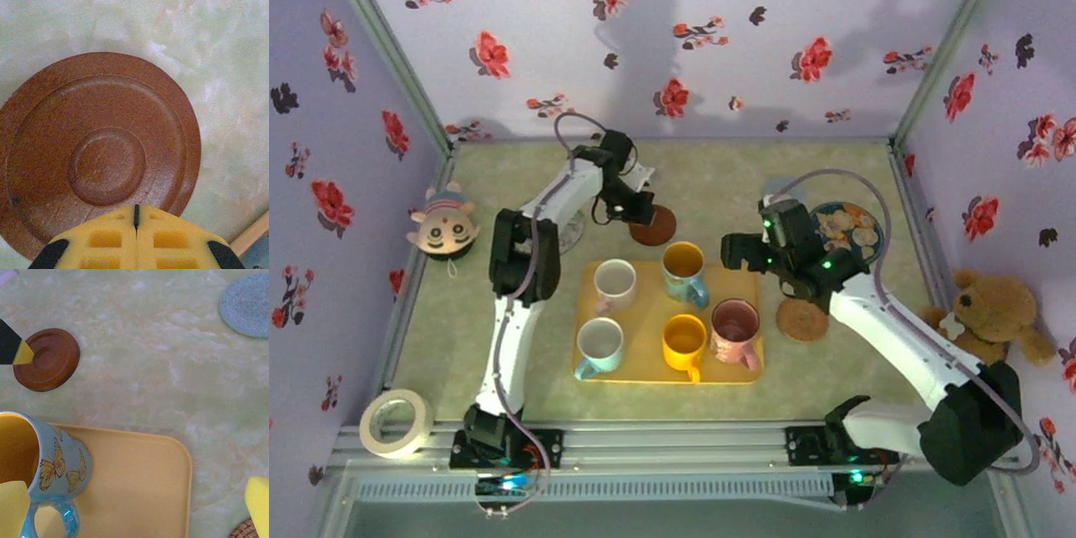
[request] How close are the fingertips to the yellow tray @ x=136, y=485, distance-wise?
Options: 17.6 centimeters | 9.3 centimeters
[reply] 17.6 centimeters
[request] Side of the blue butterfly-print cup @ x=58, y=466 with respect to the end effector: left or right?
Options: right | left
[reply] left
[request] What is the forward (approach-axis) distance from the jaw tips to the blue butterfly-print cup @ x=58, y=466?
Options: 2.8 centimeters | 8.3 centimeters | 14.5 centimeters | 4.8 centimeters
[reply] 8.3 centimeters
